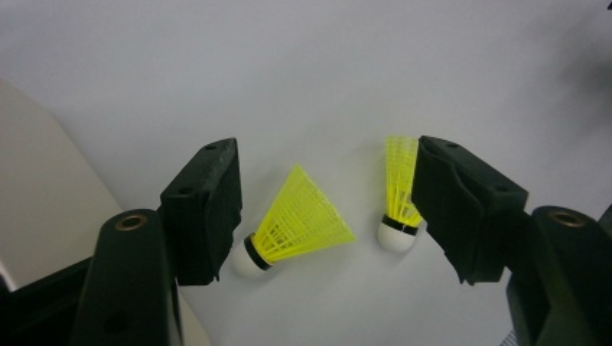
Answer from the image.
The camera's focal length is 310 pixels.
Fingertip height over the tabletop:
14.0 centimeters.
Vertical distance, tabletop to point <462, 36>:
0.0 centimeters.
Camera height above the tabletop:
24.2 centimeters.
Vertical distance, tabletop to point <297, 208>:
4.1 centimeters.
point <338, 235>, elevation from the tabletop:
4.6 centimeters.
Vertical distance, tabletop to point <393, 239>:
2.3 centimeters.
